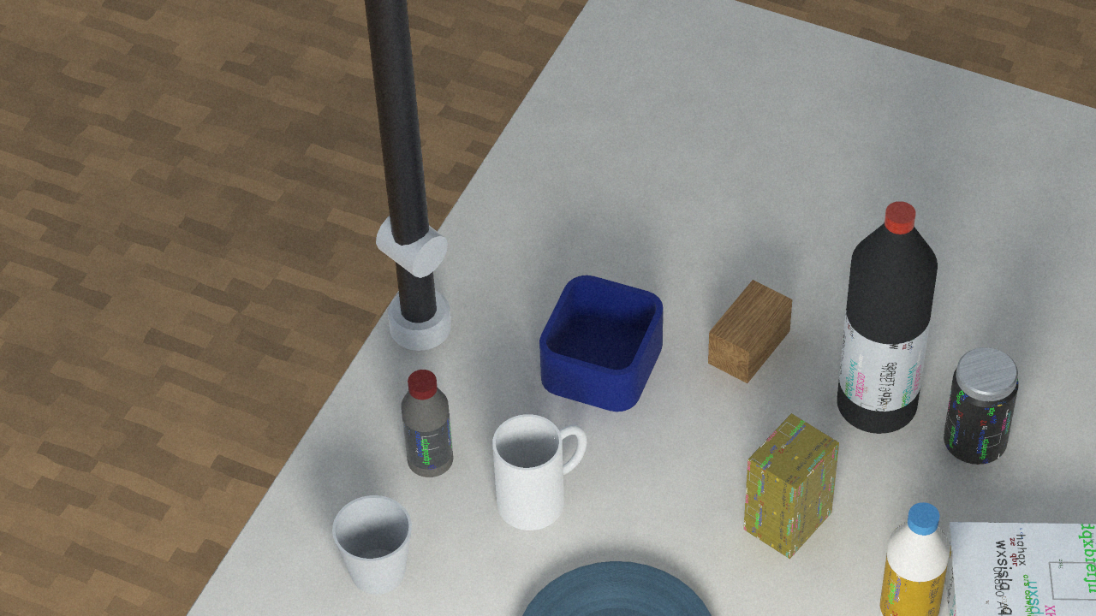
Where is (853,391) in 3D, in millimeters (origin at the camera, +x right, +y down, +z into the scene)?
(326, 89, 2684)

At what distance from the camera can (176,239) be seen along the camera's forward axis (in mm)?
3834

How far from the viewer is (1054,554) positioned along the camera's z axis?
254.4 cm

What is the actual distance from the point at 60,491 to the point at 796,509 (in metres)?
1.362

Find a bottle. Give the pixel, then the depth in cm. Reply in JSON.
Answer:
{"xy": [915, 565], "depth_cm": 245.7}

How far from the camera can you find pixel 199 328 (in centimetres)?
372.2

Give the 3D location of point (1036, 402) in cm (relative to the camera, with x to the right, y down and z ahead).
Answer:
(53.3, 10.3, 274.1)

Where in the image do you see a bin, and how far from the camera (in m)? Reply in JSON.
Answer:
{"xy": [601, 343], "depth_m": 2.805}

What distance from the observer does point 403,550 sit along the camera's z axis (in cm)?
255.4

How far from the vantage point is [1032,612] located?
250.2cm

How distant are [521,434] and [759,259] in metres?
0.413

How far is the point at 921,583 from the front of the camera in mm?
2475

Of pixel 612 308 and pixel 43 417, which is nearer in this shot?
pixel 612 308

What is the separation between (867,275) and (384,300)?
4.362 ft

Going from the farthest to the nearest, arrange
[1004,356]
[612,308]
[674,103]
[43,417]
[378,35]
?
[43,417], [674,103], [612,308], [1004,356], [378,35]

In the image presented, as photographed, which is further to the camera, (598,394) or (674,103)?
(674,103)

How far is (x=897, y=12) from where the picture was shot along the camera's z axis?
4.108m

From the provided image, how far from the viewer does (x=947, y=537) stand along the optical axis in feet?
8.490

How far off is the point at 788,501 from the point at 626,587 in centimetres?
19.1
